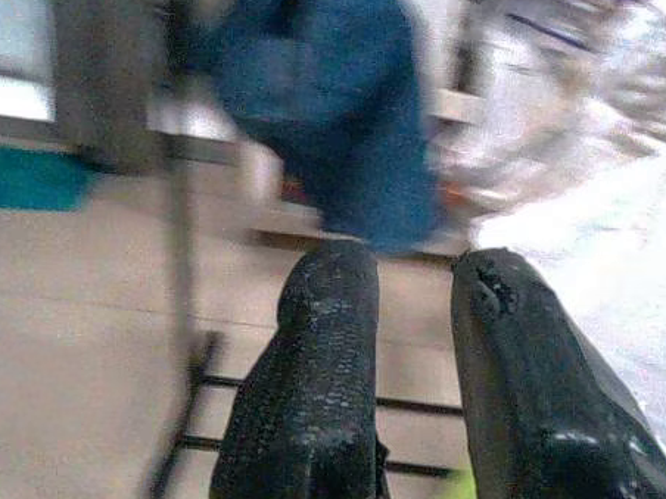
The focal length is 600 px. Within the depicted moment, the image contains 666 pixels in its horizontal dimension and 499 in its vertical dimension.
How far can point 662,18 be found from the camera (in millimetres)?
627

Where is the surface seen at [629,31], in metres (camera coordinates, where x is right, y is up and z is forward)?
(0.333, 0.245, 0.642)

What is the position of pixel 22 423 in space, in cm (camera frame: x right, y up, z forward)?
(-49.0, -27.5, 98.5)

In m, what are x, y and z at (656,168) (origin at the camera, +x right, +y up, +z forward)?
(0.198, 0.050, 0.354)

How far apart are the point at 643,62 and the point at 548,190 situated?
0.587ft

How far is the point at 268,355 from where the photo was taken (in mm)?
72

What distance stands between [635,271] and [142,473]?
831 millimetres

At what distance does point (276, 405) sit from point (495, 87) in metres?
0.783

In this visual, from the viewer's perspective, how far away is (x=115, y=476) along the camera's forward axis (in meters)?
0.924

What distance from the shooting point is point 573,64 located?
2.405ft

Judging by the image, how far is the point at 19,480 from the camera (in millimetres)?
910

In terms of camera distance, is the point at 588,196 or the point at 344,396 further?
the point at 588,196

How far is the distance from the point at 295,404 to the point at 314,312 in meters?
0.014

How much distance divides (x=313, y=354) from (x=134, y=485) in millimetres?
957

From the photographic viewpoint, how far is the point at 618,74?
0.661 m

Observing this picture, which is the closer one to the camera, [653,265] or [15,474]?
[653,265]

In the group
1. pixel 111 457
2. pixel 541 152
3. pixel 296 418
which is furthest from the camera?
pixel 111 457

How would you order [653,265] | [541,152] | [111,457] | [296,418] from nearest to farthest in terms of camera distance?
[296,418] → [653,265] → [541,152] → [111,457]

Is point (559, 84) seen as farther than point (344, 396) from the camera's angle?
Yes

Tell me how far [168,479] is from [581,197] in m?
0.768

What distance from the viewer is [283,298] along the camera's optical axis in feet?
0.268

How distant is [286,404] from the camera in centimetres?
6.2

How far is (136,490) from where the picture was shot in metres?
0.906
